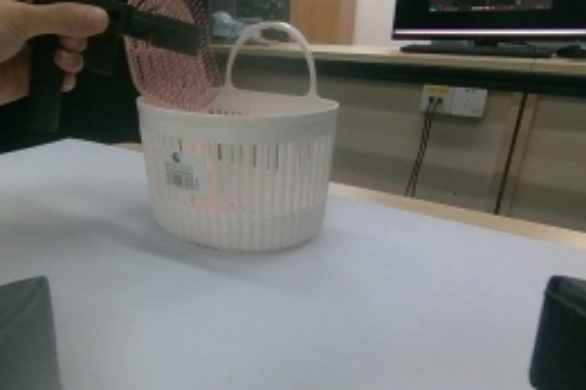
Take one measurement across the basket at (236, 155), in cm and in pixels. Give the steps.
True size ≈ 13.8 cm
Edge pixels: (145, 152), (332, 128)
Apparent size = √((332 - 145)² + (152 - 128)²) = 189 px
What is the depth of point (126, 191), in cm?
49.0
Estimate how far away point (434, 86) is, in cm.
136.3
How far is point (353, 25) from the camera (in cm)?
403.2
